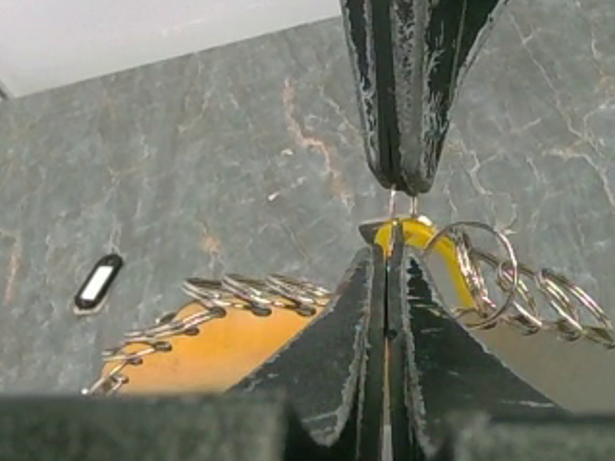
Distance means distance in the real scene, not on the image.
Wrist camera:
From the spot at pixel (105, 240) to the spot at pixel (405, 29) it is 19.7 in.
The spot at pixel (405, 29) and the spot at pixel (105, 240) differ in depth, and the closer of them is the spot at pixel (405, 29).
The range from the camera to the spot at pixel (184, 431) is 1.4 in.
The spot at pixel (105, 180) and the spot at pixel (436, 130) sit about 21.5 in from each other.
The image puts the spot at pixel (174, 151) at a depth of 25.9 in.
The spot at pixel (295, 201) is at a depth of 21.9 in.
